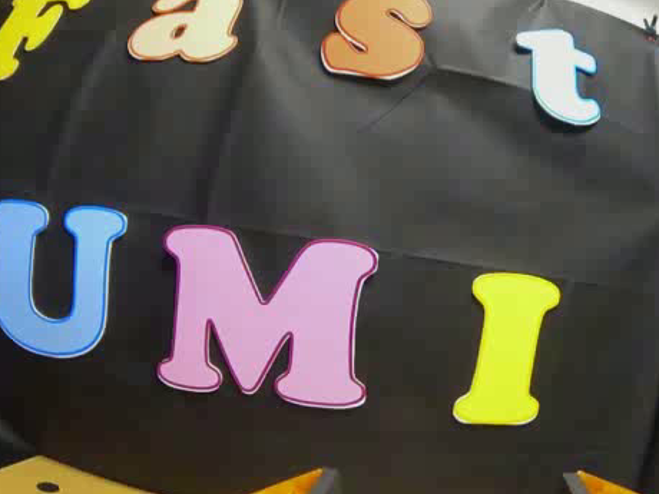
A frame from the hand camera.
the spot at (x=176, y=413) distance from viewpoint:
72.5 cm
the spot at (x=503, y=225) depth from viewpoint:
75.7 cm
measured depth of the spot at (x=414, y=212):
76.0 cm
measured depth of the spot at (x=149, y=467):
73.1 cm
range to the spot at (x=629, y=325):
72.1 cm
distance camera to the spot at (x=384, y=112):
80.0 cm
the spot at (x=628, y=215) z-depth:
75.8 cm
